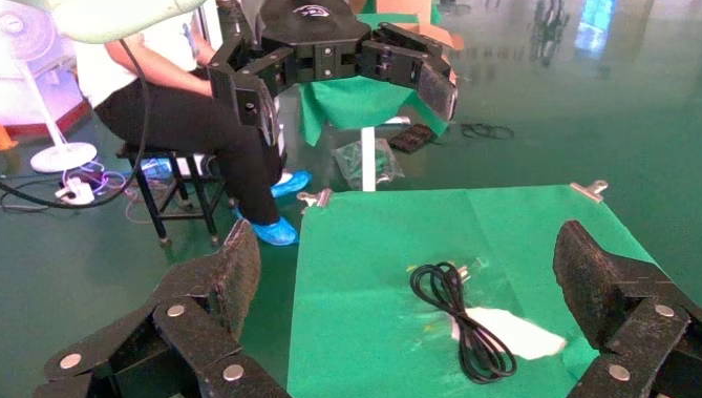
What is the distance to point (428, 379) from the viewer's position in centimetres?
56.4

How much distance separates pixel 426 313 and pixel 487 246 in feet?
0.640

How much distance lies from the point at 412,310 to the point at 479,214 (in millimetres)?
279

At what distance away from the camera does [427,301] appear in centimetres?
67.2

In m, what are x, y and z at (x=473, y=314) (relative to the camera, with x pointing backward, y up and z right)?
(-0.644, -0.165, 0.176)

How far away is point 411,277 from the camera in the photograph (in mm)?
709

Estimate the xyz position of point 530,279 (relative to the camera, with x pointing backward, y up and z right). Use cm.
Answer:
(-70.1, -12.7, 28.2)

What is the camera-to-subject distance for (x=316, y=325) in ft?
2.126

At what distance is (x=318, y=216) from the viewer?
0.873 metres

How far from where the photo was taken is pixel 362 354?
1.978 feet

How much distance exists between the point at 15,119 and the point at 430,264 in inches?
75.13

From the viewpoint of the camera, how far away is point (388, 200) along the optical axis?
0.911 meters

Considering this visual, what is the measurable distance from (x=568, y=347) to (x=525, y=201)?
14.21 inches

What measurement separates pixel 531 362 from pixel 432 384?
5.28 inches

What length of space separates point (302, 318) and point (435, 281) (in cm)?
21.1

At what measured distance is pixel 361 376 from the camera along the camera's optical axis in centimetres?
57.4

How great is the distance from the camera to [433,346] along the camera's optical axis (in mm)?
606

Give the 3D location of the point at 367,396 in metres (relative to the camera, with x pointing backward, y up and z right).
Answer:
(-0.549, -0.239, 0.021)
